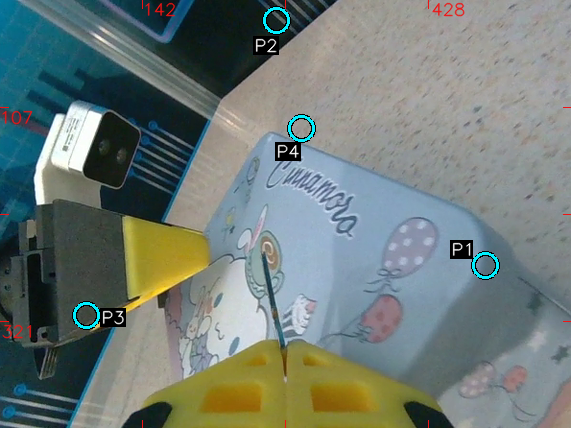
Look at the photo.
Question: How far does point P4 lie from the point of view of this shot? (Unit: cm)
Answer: 38.1

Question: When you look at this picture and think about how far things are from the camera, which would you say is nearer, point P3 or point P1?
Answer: point P1

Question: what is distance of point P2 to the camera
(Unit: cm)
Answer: 56.3

